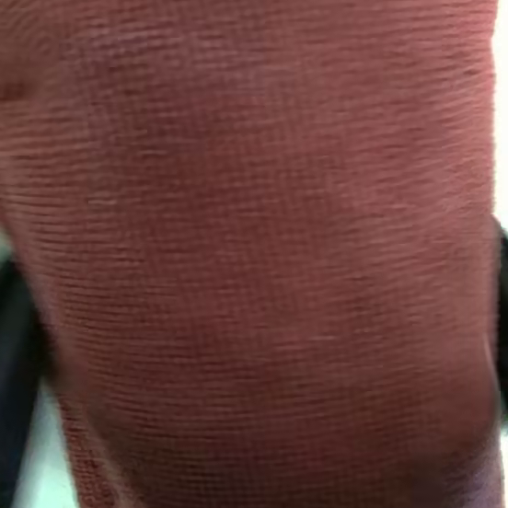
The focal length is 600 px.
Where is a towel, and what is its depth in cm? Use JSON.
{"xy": [260, 243], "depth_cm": 7.4}
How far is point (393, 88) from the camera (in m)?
0.070
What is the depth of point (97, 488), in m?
0.105
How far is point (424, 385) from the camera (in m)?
0.081
